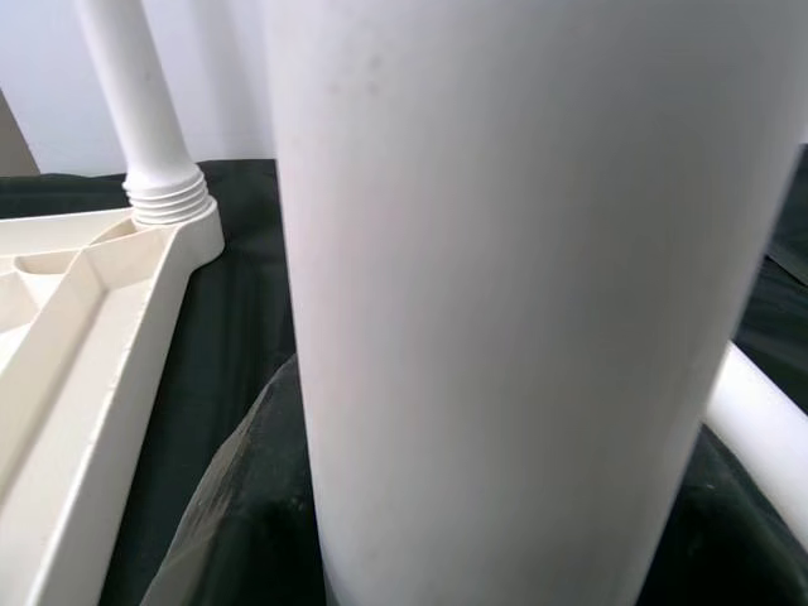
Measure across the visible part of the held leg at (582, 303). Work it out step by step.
Physical span ≈ 5.0 cm
Edge pixels: (293, 303), (745, 303)
Span in pixels = 745 - 293 = 452 px
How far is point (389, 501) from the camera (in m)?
0.053
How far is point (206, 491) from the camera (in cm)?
6.1
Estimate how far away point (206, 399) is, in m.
0.221
